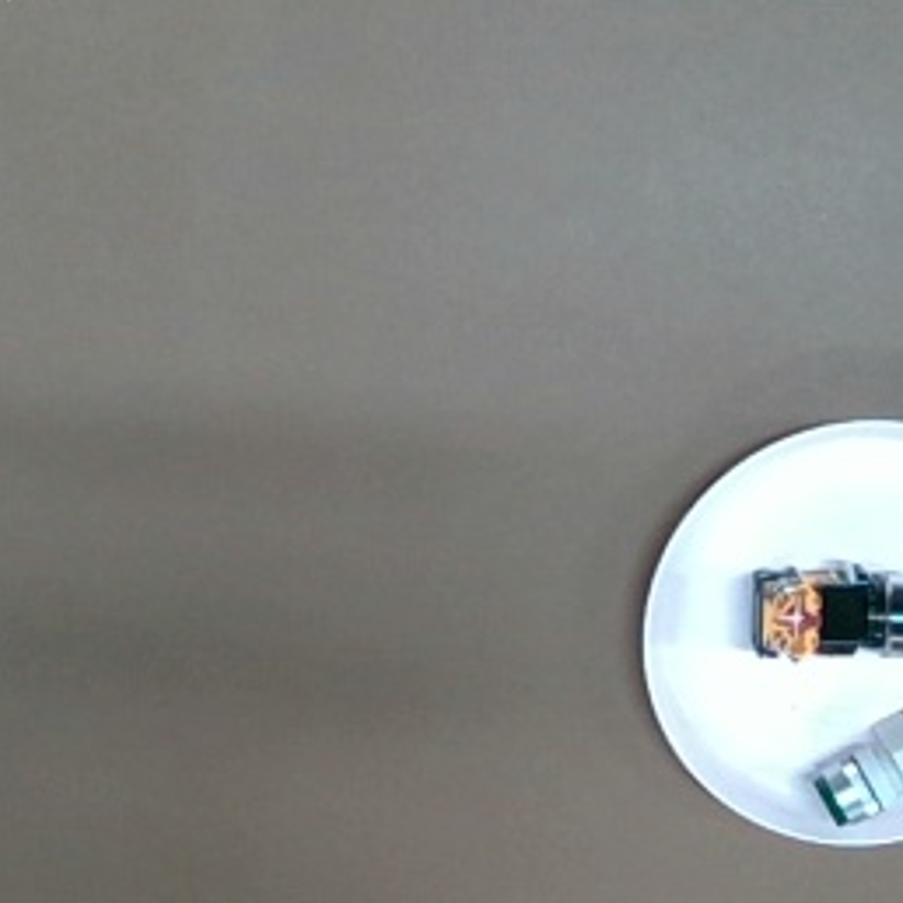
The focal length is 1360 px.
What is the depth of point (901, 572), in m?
0.57
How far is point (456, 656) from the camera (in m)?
0.60
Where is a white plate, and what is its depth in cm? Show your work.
Position in the image: (880, 491)
Edge pixels: (866, 425), (866, 845)
Size in pixels = 845 - 425 = 420 px
Real size ~ 18.1 cm
Distance = focal length * real size / size in pixels = 1360 * 18.1 / 420 = 58.6 cm
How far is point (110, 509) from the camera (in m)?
0.59
